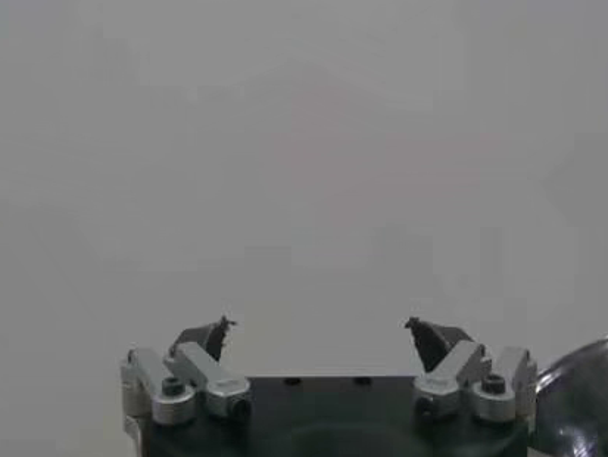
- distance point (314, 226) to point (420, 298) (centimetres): 16.2
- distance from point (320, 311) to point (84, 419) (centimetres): 32.2
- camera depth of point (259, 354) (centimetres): 60.7
